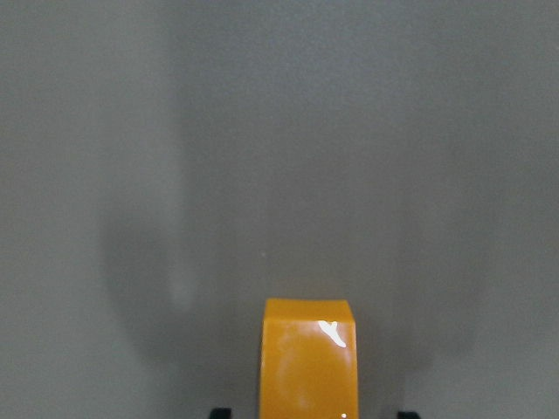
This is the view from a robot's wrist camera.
1. Camera-to-spot at (467, 144) range? No need to be exact. Say it as you would aloud.
Fifteen centimetres.
2. how far away is the spot at (300, 135) from the camera in this shot
No need to be exact. Say it as you would aloud.
Fifteen centimetres.
3. Tell me how far into the scene the spot at (258, 37) sits, measured from the camera. No need to be exact. Say it as you would aloud.
Fourteen centimetres.
4. The spot at (212, 51) to the spot at (467, 144), how far? No need to be exact. Say it as you would aloud.
Ten centimetres.
5. What is the true 3D distance from the spot at (106, 144) to the spot at (300, 135)? No need to be exact. Say it as you would aloud.
Seven centimetres.
6. So how far away from us is the spot at (66, 297) in this picture? No need to be exact. Say it as you would aloud.
Sixteen centimetres.
7. So how far is the spot at (258, 37) from the spot at (66, 297)? No need to be exact. Say it as you would aloud.
Twelve centimetres.
